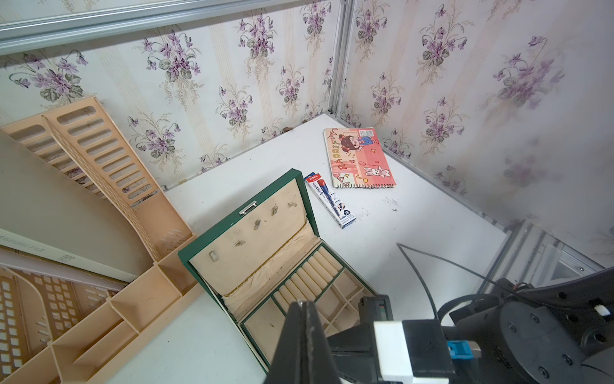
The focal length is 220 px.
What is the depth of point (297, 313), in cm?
8.5
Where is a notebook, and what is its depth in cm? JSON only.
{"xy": [359, 164], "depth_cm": 71.1}
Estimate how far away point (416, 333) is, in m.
0.150
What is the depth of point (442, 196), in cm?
64.4
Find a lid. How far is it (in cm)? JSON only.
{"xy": [229, 252], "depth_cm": 36.3}
